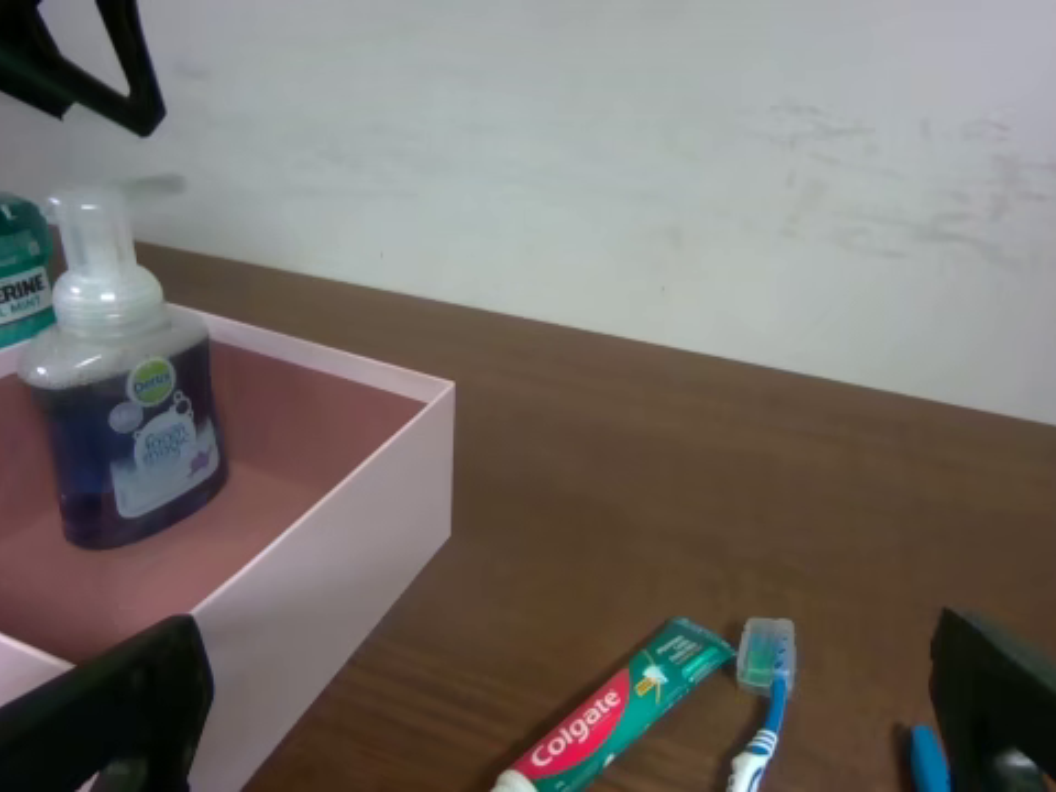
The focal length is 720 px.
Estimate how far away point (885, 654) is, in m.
0.34
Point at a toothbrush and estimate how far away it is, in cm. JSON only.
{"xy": [766, 658], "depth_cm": 31.0}
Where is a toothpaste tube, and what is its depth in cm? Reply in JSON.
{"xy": [643, 694], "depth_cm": 28.4}
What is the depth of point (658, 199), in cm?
58.2
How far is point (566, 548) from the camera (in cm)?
38.3
